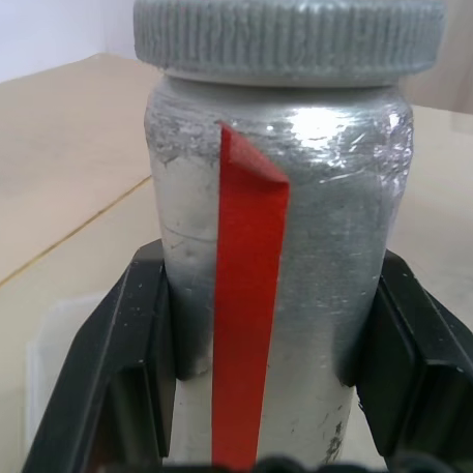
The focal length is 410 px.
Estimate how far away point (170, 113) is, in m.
0.062
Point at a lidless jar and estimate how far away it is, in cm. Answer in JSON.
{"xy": [300, 74], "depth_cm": 5.4}
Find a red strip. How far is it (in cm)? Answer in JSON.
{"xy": [242, 218], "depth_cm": 5.9}
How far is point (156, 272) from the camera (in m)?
0.075
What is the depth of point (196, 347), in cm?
7.5
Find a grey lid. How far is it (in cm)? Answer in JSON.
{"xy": [355, 56], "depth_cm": 5.4}
